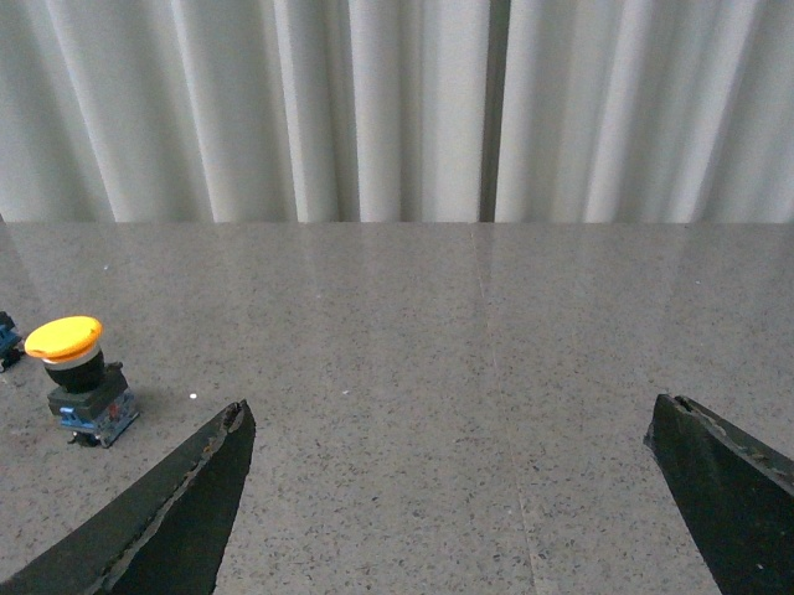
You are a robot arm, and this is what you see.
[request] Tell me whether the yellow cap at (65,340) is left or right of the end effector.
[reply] Confirmed: left.
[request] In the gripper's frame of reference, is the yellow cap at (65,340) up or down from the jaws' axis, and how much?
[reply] Move the gripper 8.7 centimeters down.
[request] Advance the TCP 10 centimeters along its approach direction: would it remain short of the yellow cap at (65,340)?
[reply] Yes.
